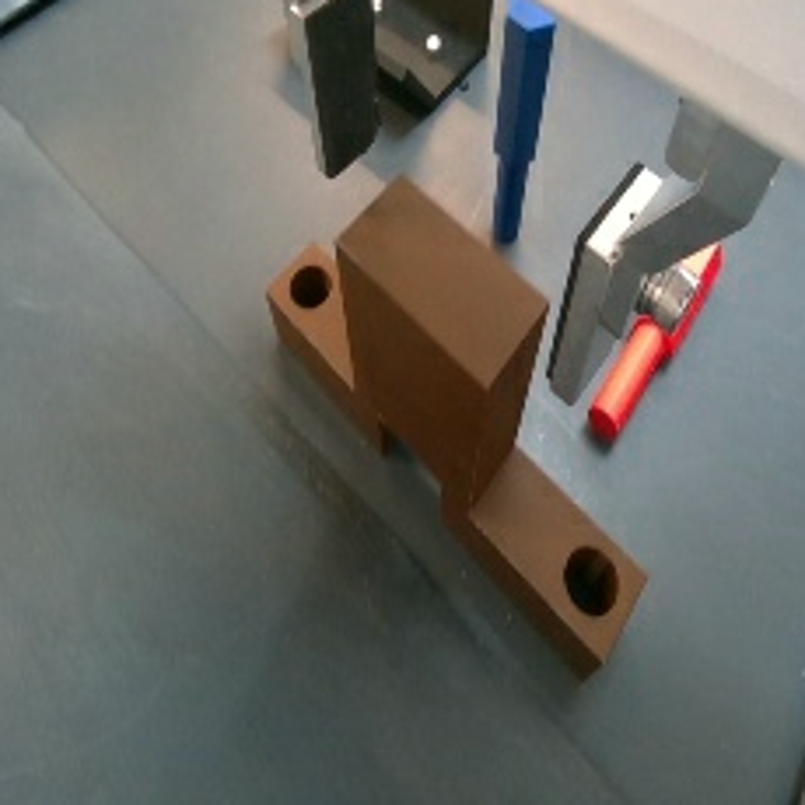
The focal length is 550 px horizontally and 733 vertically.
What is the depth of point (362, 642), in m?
0.177
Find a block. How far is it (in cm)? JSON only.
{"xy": [446, 334], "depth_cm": 15.4}
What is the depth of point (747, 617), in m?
0.218
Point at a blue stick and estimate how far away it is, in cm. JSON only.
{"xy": [530, 29], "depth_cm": 21.1}
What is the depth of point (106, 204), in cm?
31.2
